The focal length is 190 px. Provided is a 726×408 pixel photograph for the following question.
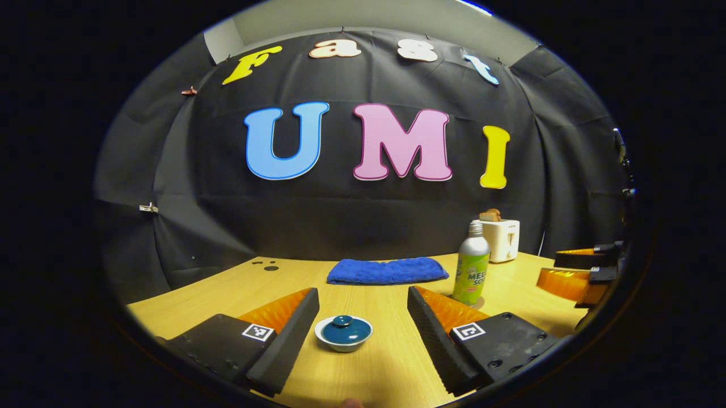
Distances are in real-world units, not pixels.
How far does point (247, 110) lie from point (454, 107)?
0.88 meters

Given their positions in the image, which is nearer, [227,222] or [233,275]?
[233,275]

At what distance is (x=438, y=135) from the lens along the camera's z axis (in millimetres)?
602

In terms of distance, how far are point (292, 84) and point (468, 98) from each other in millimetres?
795

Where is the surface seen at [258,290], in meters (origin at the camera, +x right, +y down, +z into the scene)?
(-0.263, 0.242, 0.368)

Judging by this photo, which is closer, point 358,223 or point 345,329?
point 345,329

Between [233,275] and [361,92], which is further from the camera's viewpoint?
[361,92]

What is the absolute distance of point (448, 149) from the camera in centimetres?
61.3

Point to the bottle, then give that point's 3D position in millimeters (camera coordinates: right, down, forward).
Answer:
(472, 271), at (198, 129, 262)

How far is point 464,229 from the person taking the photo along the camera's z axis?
657mm

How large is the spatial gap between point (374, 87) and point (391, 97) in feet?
0.28

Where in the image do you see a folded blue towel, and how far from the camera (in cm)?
(387, 270), 51.7 cm

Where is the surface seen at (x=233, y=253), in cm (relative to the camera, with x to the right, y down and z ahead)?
(-55.1, 22.2, 62.0)

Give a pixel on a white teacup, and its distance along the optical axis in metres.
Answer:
[343, 341], 0.171 metres

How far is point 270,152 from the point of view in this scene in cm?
56.6

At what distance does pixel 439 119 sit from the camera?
599 mm

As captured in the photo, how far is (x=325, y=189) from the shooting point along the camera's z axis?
1.999 ft

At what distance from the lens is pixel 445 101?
0.60 metres

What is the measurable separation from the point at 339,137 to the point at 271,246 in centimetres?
52.7

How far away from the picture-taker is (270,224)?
617 mm
